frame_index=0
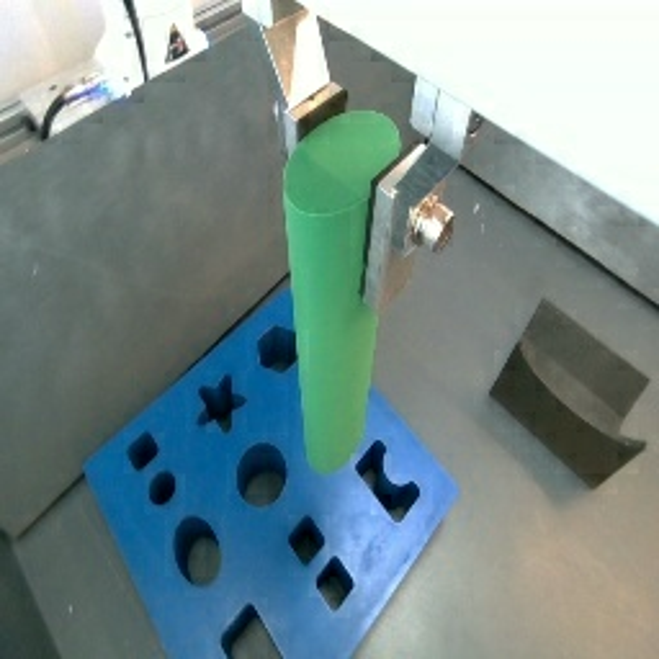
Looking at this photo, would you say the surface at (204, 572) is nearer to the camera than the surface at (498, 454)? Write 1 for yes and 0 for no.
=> 1
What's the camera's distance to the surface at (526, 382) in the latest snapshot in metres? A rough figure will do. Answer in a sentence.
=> The surface at (526, 382) in the latest snapshot appears at a camera distance of 0.40 m.
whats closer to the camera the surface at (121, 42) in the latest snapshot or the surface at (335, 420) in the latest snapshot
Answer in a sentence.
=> For the surface at (121, 42) in the latest snapshot versus the surface at (335, 420) in the latest snapshot, closer to the camera is the surface at (335, 420) in the latest snapshot.
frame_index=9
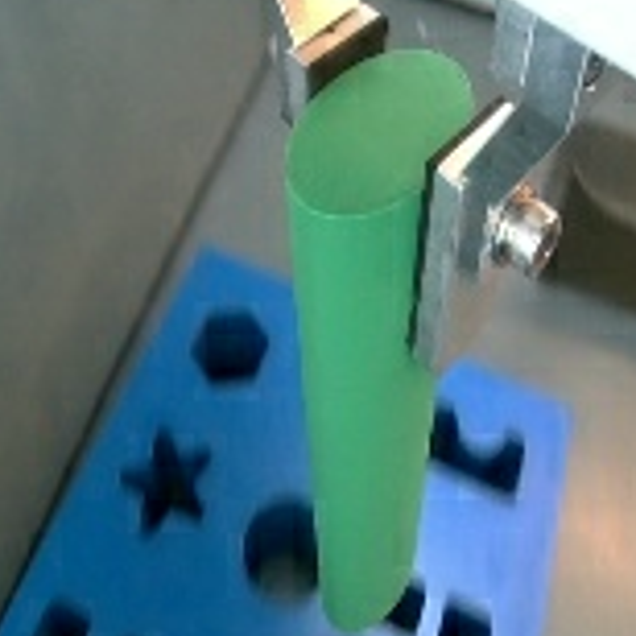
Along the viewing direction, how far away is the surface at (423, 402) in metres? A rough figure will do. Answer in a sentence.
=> The range from the camera to the surface at (423, 402) is 0.16 m.
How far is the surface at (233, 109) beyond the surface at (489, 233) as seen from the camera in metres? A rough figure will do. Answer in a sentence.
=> Measured from the camera, the surface at (233, 109) sits behind the surface at (489, 233) by 0.42 m.
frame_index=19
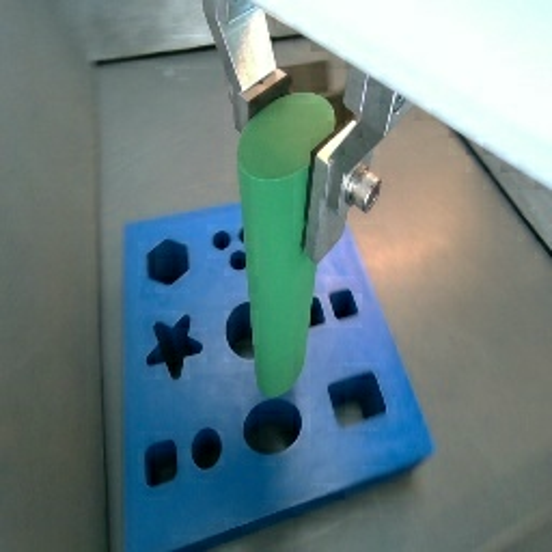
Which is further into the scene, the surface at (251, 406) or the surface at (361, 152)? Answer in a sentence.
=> Checking the surface at (251, 406) against the surface at (361, 152), the farther from the camera turns out to be the surface at (251, 406).
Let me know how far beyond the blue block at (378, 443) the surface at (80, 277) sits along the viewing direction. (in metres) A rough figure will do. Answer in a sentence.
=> Along the optical axis, the surface at (80, 277) lies beyond the blue block at (378, 443) by 0.09 m.
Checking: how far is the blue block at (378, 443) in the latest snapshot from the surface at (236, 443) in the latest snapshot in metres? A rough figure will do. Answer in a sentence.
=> A string stretched from the blue block at (378, 443) in the latest snapshot to the surface at (236, 443) in the latest snapshot would measure 0.11 m.
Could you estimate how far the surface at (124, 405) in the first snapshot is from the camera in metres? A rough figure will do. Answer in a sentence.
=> The depth of the surface at (124, 405) in the first snapshot is 0.40 m.
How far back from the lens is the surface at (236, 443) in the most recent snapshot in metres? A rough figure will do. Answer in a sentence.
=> By my estimate, the surface at (236, 443) in the most recent snapshot is 0.25 m from the camera.
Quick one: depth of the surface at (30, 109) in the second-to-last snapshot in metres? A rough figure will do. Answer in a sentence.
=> From the lens, the surface at (30, 109) in the second-to-last snapshot is about 0.39 m away.
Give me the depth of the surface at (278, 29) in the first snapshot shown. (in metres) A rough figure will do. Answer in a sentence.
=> The surface at (278, 29) in the first snapshot shown is at a depth of 0.12 m.
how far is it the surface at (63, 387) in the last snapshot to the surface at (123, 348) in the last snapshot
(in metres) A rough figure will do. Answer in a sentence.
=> The straight-line distance between the surface at (63, 387) in the last snapshot and the surface at (123, 348) in the last snapshot is 0.06 m.
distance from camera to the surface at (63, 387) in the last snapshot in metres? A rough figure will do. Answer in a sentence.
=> The depth of the surface at (63, 387) in the last snapshot is 0.28 m.
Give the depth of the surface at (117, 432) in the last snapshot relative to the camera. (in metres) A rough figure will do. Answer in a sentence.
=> The camera is separated from the surface at (117, 432) in the last snapshot by 0.30 m.
